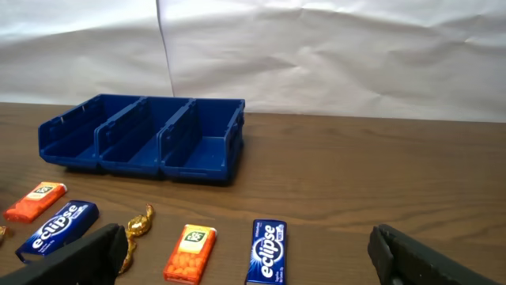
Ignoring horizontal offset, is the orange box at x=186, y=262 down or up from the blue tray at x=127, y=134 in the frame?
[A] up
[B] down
[B] down
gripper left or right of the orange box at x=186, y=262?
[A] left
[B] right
[B] right
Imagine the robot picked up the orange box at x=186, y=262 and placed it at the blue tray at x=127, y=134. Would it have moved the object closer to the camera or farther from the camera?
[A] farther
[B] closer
[A] farther
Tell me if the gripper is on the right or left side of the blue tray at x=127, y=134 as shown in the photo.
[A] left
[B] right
[B] right
